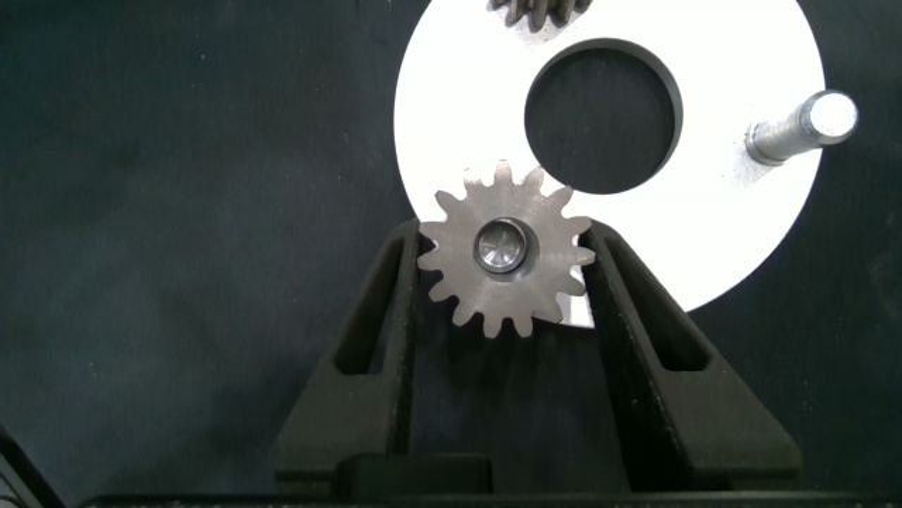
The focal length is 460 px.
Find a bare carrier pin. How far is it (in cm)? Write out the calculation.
Location: (805, 126)
Opposite edges: (792, 111), (811, 150)
Size in pixels = sqrt((811 - 792)^2 + (150 - 111)^2) = 43 px
True size ≈ 1.2 cm
Depth = focal length * true size / size in pixels = 460 * 1.2 / 43 = 12.8 cm
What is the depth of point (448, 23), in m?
0.151
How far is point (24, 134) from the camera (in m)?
0.170
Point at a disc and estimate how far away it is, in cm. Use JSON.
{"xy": [451, 85], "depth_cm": 15.2}
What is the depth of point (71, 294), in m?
0.170
